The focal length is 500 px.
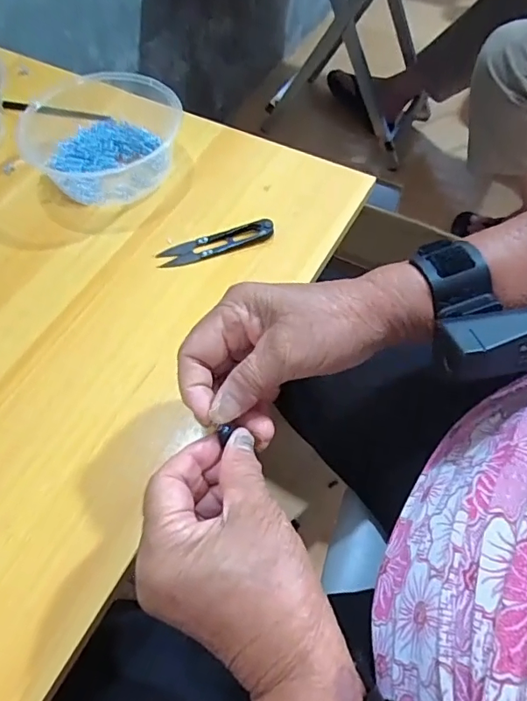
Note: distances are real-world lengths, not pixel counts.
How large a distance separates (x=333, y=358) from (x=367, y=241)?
629 mm

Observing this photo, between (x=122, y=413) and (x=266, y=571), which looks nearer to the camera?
(x=266, y=571)

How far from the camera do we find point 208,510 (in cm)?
28.2

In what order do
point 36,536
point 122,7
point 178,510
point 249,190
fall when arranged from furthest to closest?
1. point 122,7
2. point 249,190
3. point 36,536
4. point 178,510

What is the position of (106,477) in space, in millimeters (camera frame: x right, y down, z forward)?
(-106, 86, 337)

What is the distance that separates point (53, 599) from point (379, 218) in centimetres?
70.8

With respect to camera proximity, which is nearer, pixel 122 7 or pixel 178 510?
pixel 178 510

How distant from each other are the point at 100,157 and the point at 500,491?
1.414ft

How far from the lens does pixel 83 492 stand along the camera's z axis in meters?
0.331

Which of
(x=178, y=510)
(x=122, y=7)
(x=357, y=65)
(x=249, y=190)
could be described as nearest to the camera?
(x=178, y=510)

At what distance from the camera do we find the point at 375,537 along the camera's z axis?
42.2 centimetres

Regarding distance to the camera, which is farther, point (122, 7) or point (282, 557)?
point (122, 7)

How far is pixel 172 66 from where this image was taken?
1015 mm

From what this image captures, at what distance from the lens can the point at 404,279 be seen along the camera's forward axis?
0.282 m

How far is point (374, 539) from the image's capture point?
0.422 meters

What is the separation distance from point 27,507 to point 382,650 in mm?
235

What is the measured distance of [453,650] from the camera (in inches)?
8.81

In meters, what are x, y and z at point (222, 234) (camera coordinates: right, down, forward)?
(-0.036, -0.102, 0.438)

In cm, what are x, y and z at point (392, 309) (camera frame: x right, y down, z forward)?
(7.3, -2.3, 28.1)

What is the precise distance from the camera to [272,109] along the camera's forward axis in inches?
48.20

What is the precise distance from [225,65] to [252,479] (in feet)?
4.211

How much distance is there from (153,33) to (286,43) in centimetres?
57.8

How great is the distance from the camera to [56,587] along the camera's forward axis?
11.98 inches
